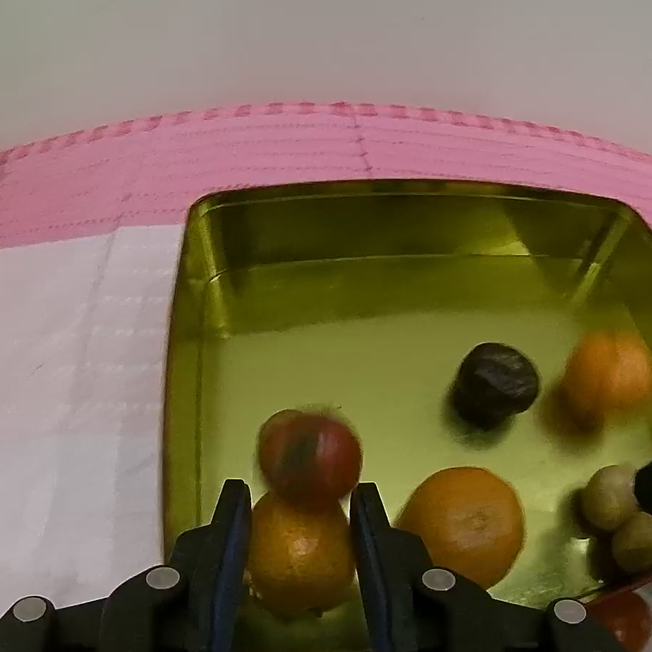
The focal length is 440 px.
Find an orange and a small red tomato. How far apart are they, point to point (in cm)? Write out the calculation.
Orange: pixel (466, 514), depth ≈ 12.0 cm
Small red tomato: pixel (309, 455), depth ≈ 10.9 cm
Offset in the image plane ≈ 5.1 cm
Depth offset = 12.0 - 10.9 = 1.1 cm
Total distance = sqrt(offset in the image plane^2 + depth offset^2) = sqrt(5.1^2 + 1.1^2) = 5.2 cm
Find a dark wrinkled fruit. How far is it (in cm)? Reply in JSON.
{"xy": [497, 380], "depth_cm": 15.4}
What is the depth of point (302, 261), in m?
0.22
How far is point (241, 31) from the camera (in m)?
0.26
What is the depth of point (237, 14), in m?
0.25
